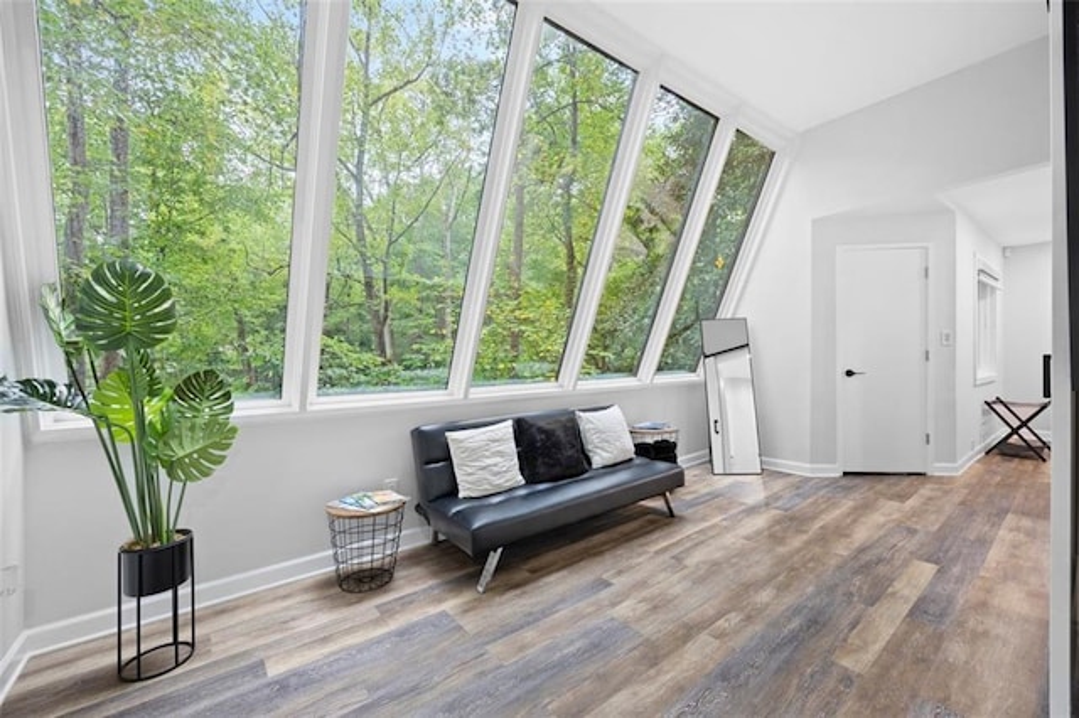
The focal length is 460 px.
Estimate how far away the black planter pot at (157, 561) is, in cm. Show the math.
Opposite edges: (121, 579), (192, 556)
Actual span ~ 29.5 cm
Span in pixels = sqrt((192 - 121)**2 + (579 - 556)**2) = 75 px
Distance = focal length * actual span / span in pixels = 460 * 29.5 / 75 = 180.9 cm
